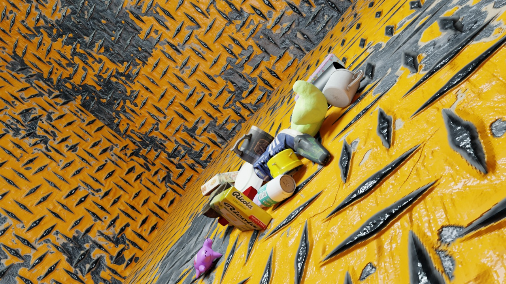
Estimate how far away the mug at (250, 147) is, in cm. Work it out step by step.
Opposite edges: (262, 129), (241, 158)
Physical size across the line of sight ≈ 11.0 cm
Apparent size = √((262 − 241)² + (158 − 129)²) = 36 px
Focal length ≈ 360 px
Depth = focal length × physical size / apparent size = 360 × 11.0 / 36 = 110.0 cm
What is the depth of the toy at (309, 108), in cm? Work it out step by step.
Opposite edges: (310, 83), (308, 134)
Physical size across the line of sight ≈ 13.9 cm
Apparent size = √((310 − 308)² + (134 − 83)²) = 51 px
Depth = focal length × physical size / apparent size = 360 × 13.9 / 51 = 98.1 cm
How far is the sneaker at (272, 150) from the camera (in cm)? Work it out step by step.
Opposite edges: (293, 129), (258, 177)
Physical size across the line of sight ≈ 16.5 cm
Apparent size = √((293 − 258)² + (177 − 129)²) = 59 px
Depth = focal length × physical size / apparent size = 360 × 16.5 / 59 = 100.7 cm
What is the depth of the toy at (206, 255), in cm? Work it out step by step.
Opposite edges: (196, 278), (221, 253)
Physical size across the line of sight ≈ 9.6 cm
Apparent size = √((221 − 196)² + (278 − 253)²) = 35 px
Depth = focal length × physical size / apparent size = 360 × 9.6 / 35 = 98.7 cm
